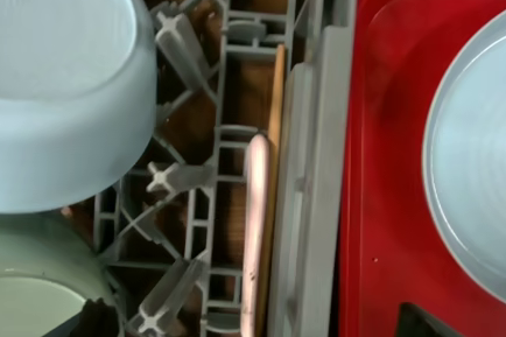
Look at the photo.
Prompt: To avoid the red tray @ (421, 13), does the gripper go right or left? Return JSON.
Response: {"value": "left"}

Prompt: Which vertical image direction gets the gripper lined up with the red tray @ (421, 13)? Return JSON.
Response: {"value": "up"}

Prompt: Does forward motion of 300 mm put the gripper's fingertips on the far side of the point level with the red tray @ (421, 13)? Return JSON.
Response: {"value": true}

